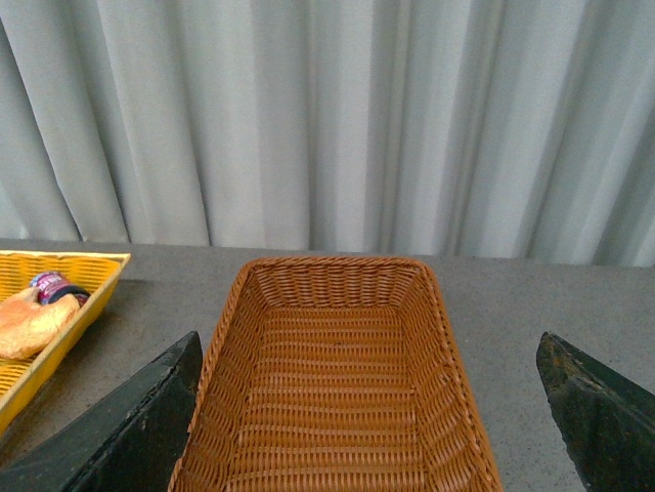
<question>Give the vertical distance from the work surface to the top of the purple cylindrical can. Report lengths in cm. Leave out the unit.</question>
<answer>5.7</answer>
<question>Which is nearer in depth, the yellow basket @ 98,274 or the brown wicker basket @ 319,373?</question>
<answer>brown wicker basket</answer>
